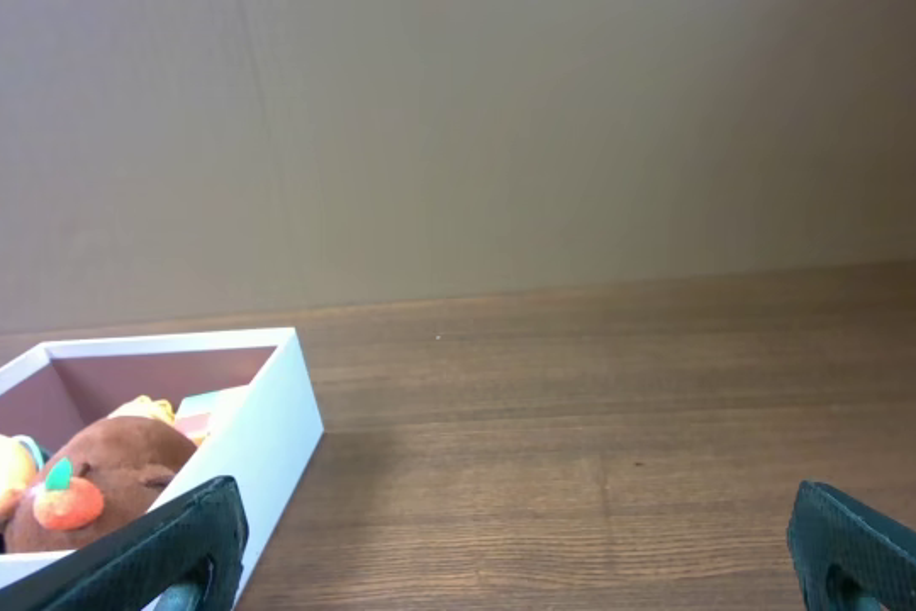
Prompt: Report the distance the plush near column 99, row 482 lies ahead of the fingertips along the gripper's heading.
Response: 15.1 centimeters

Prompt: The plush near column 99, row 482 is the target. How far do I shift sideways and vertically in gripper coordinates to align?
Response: 22.7 centimeters to the left, then 13.7 centimeters down

